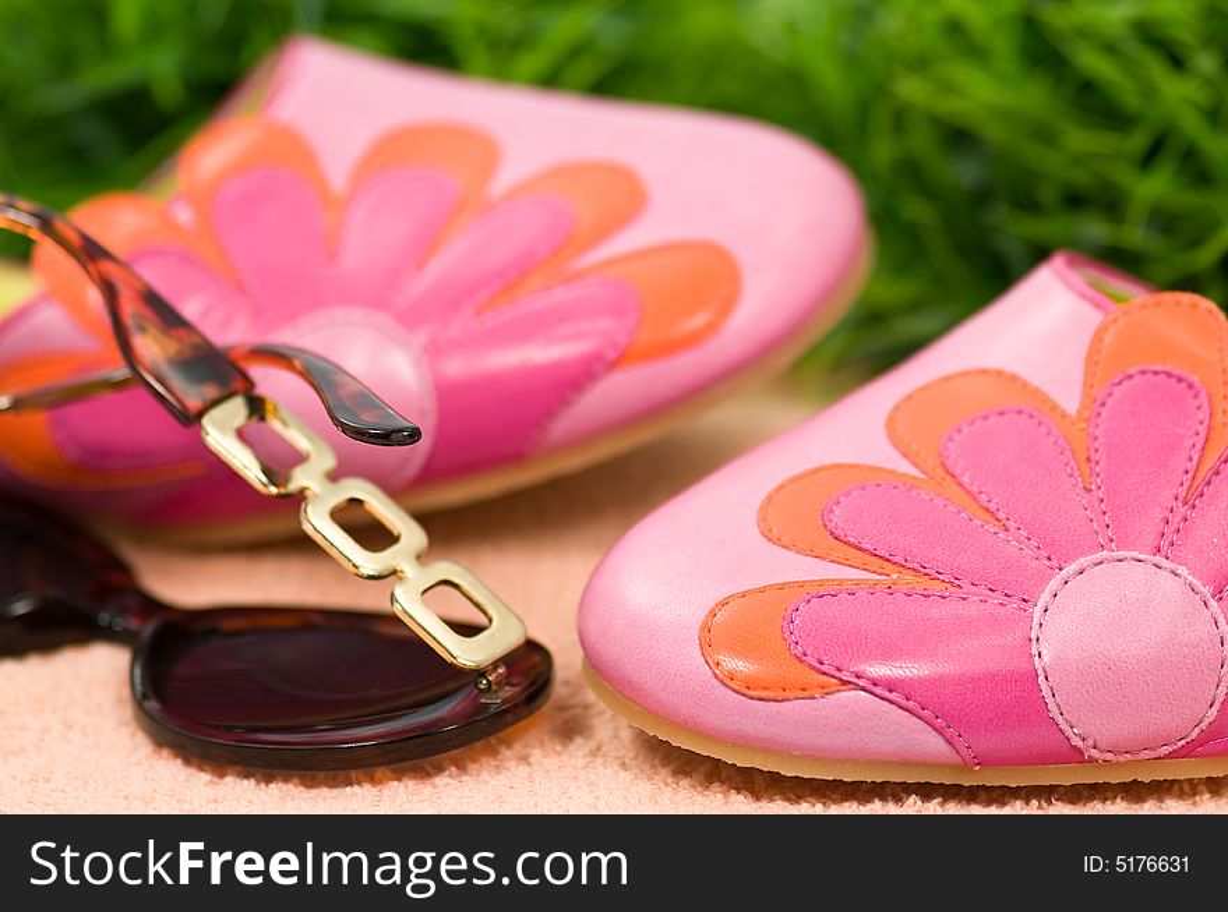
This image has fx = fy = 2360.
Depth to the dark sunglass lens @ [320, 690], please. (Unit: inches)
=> I'd estimate 13.3 in.
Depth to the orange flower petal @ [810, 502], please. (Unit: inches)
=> I'd estimate 13.1 in.
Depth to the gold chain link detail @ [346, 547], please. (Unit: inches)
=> I'd estimate 13.1 in.
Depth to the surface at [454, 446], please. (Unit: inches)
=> I'd estimate 15.3 in.
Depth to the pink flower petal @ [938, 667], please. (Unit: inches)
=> I'd estimate 12.2 in.
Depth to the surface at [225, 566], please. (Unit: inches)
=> I'd estimate 16.0 in.
